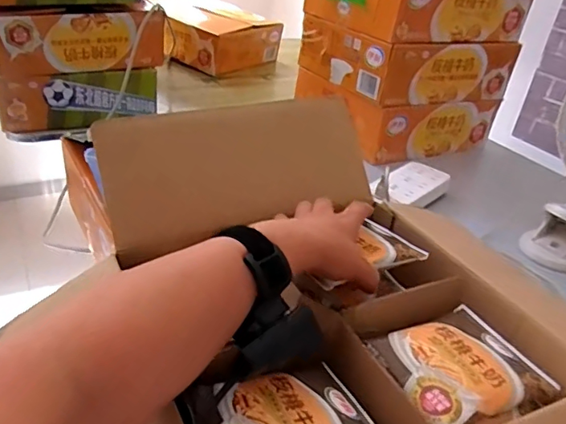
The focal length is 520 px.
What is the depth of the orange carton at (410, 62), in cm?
102.8
